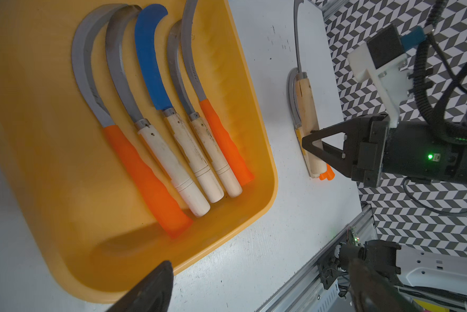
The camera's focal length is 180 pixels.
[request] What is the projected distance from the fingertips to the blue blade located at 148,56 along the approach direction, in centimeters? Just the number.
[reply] 21
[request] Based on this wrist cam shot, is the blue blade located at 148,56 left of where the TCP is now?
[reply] yes
